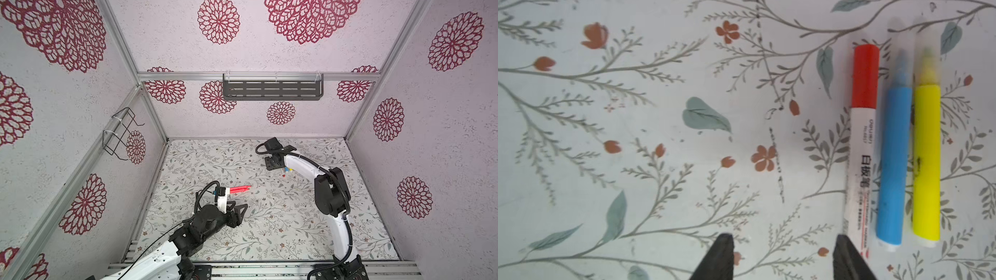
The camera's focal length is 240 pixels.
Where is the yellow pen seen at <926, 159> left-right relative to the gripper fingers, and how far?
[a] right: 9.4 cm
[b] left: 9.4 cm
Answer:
a
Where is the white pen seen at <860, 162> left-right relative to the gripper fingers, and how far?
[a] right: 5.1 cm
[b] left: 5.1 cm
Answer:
a
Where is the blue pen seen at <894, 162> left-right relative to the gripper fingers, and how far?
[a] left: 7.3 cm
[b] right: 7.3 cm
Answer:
b
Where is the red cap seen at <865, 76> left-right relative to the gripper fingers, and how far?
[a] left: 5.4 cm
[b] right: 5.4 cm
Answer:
b
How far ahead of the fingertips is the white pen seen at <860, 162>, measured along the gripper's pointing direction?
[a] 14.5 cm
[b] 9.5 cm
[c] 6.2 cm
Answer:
c
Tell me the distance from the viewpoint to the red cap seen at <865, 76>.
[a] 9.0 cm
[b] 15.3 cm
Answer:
b
